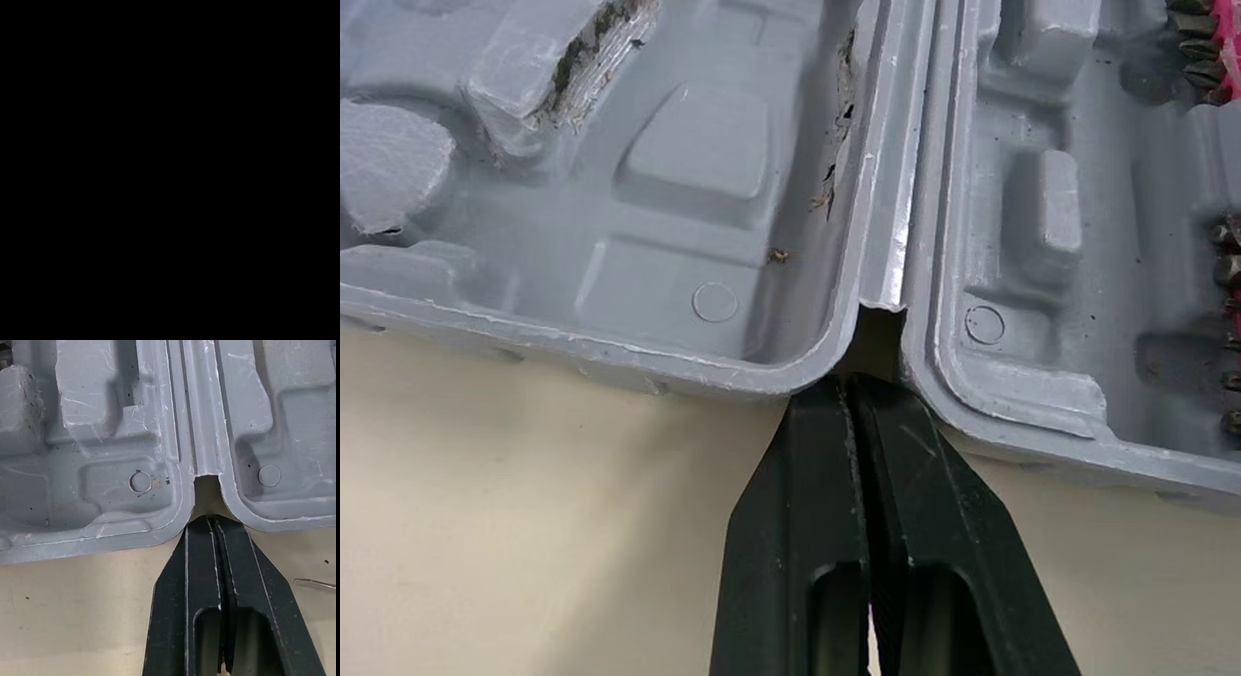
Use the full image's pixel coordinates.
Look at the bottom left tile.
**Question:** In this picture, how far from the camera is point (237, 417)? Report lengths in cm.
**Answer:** Looks like 8.5 cm.

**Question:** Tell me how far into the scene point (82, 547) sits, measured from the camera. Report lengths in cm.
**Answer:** Close to 7.9 cm.

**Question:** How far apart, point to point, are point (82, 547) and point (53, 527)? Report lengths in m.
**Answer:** 0.029 m or so.

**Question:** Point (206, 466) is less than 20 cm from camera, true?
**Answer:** Yep.

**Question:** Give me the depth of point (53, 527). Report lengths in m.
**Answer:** 0.102 m.

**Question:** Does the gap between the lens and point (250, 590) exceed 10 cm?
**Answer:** Nope.

